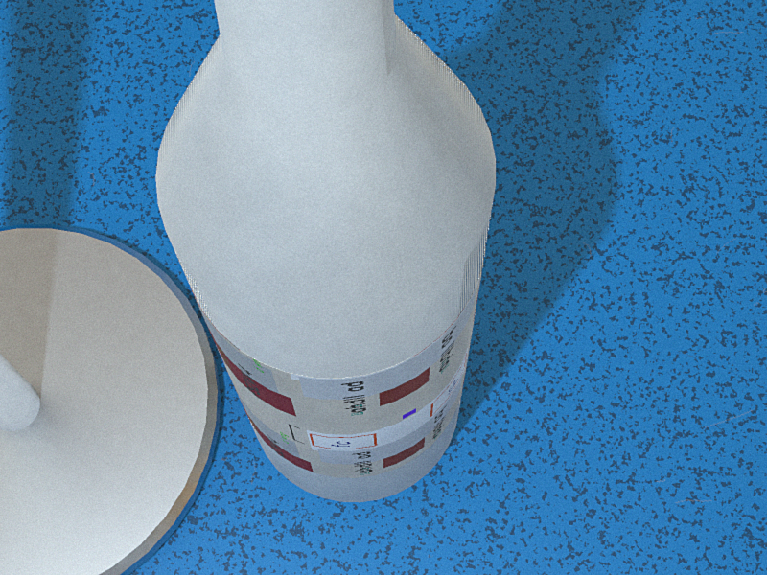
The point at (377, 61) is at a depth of 22 cm.
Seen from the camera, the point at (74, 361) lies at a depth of 44 cm.
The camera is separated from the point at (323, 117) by 22 cm.
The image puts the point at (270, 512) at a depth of 43 cm.
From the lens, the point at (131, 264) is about 45 cm away.
